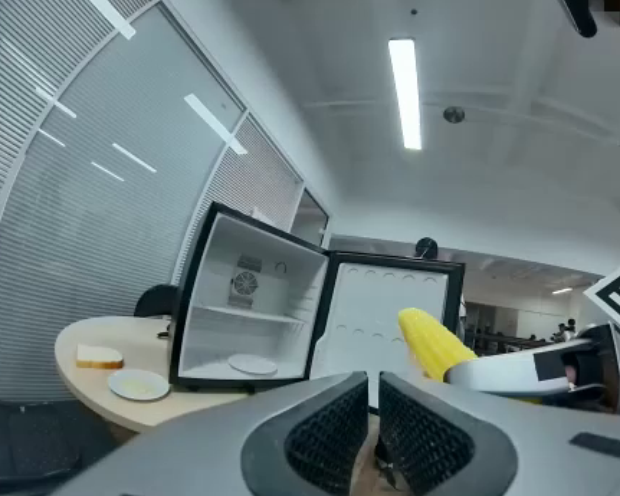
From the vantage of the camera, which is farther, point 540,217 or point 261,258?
point 540,217

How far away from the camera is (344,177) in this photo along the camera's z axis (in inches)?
140.74

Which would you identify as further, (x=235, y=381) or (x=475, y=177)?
(x=475, y=177)

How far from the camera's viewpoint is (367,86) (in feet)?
7.326

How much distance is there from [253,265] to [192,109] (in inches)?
52.35

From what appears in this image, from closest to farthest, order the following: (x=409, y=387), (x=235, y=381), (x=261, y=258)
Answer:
(x=409, y=387)
(x=235, y=381)
(x=261, y=258)

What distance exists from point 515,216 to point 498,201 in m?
0.322

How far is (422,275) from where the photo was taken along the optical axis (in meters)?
0.524

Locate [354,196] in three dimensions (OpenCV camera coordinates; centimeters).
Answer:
(69.2, -84.6, 342.1)

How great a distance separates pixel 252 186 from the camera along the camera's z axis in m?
2.025

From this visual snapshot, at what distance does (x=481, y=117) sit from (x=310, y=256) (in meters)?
2.805

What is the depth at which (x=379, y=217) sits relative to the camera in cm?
310.8

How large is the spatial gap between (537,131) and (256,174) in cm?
331.0

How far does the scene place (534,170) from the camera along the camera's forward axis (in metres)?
2.006

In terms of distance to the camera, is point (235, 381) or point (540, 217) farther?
point (540, 217)

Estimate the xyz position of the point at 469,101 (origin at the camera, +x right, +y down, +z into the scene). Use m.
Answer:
(1.736, -1.807, 1.839)

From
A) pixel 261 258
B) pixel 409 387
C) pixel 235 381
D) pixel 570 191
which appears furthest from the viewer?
pixel 570 191

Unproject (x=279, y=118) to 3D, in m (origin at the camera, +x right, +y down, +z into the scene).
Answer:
(-0.365, -1.342, 2.169)

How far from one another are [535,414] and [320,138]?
10.560 feet

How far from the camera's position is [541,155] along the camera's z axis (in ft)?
5.789

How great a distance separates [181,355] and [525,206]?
3.695 m

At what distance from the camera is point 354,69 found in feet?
6.893

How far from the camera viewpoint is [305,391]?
83mm
